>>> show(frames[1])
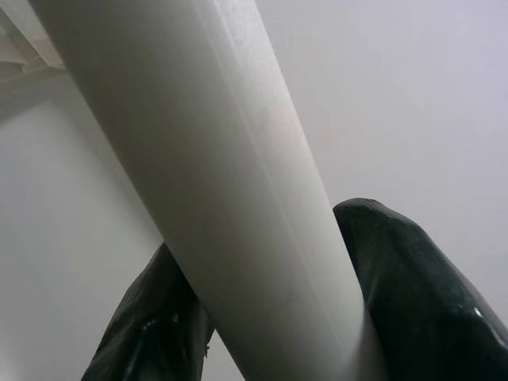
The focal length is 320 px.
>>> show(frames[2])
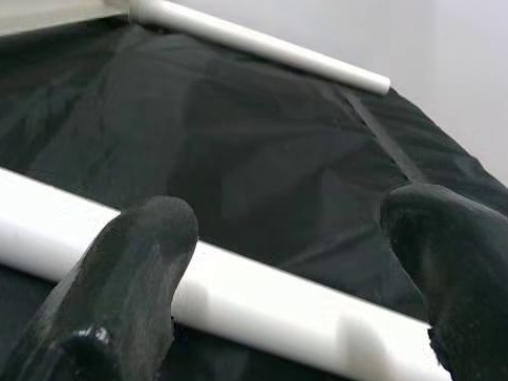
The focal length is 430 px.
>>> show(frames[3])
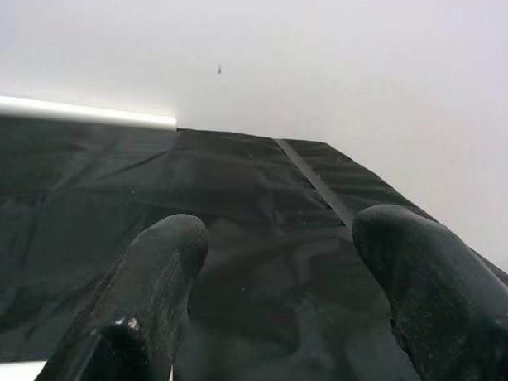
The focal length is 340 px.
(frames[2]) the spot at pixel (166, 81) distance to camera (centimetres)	38
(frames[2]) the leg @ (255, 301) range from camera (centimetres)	15
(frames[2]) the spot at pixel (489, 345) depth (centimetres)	7
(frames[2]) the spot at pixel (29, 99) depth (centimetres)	28
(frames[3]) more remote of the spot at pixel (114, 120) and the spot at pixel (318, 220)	spot at pixel (114, 120)
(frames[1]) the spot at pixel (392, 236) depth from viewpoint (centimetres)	7
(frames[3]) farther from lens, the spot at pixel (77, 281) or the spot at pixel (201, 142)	spot at pixel (201, 142)
